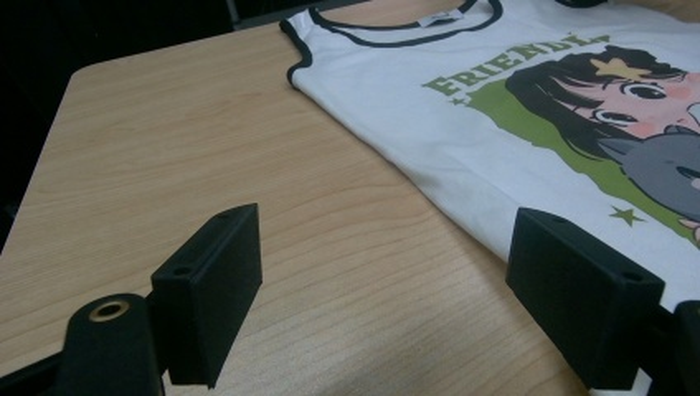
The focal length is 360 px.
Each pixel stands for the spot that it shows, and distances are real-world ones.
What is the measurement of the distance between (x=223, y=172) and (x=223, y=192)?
0.019 meters

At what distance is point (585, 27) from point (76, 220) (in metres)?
0.425

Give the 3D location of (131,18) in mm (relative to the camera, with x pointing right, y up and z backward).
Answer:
(-847, 696, -1375)

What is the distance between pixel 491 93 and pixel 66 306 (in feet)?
0.883

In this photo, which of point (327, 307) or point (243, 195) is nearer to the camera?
point (327, 307)

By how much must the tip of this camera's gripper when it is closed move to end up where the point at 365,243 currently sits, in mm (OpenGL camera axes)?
(-2, -13, -51)

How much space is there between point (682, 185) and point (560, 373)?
121 mm

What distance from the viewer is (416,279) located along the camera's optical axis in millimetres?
147

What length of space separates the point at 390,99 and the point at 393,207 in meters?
0.109

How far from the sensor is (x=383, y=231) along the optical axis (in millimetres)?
168

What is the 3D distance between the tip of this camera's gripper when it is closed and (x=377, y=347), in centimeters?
4.8

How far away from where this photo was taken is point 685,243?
0.143 metres

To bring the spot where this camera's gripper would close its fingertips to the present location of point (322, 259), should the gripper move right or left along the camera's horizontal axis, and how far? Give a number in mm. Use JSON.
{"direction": "left", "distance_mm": 22}

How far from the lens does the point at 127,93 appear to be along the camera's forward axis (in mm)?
325

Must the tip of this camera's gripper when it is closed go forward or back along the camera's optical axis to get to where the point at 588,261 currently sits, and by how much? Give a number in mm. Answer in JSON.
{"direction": "back", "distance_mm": 44}

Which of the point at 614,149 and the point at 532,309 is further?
the point at 614,149

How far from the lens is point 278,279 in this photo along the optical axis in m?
0.154

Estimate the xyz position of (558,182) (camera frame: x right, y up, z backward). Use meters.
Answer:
(0.102, 0.008, -0.175)

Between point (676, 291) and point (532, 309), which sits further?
point (676, 291)

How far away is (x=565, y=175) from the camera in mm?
178

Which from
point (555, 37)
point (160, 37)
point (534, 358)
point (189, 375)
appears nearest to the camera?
point (189, 375)

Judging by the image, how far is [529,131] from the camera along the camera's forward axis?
0.685ft

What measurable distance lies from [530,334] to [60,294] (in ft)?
0.645

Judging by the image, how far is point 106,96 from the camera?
1.061 feet

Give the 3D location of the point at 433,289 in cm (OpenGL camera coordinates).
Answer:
(3.3, -3.6, -14.3)

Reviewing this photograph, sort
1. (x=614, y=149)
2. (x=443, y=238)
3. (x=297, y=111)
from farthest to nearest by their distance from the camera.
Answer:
(x=297, y=111) > (x=614, y=149) > (x=443, y=238)

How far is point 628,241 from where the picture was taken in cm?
14.5
